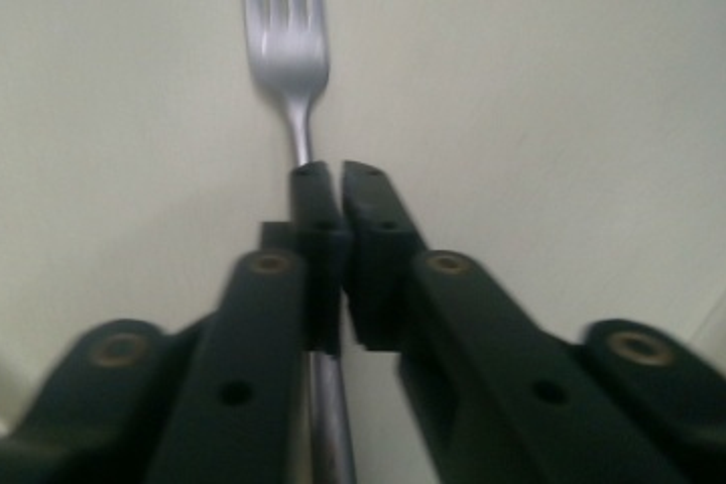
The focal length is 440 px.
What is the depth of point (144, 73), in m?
0.124
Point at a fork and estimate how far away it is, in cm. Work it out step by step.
Position in the image: (285, 25)
Edges: (259, 83), (326, 79)
Span in pixels = √((326 - 259)² + (83 - 79)²) = 67 px
Actual span ≈ 1.9 cm
Distance from the camera = focal length · actual span / span in pixels = 440 · 1.9 / 67 = 12.5 cm
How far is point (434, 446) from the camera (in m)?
0.073
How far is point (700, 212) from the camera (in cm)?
14.6
